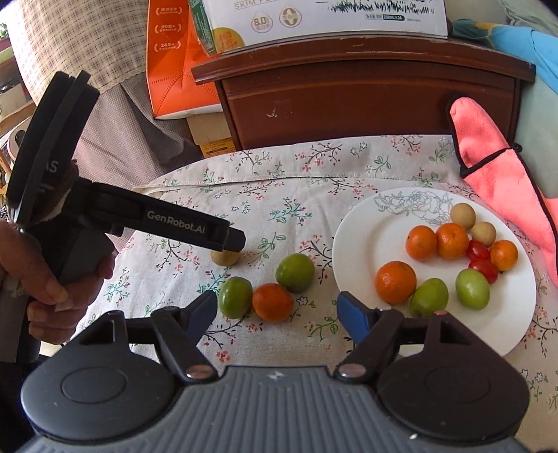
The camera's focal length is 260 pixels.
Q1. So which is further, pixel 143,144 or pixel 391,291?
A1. Pixel 143,144

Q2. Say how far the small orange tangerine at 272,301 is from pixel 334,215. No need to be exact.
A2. Around 13 cm

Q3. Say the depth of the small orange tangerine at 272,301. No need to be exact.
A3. Around 18 cm

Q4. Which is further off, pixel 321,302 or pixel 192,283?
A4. Pixel 192,283

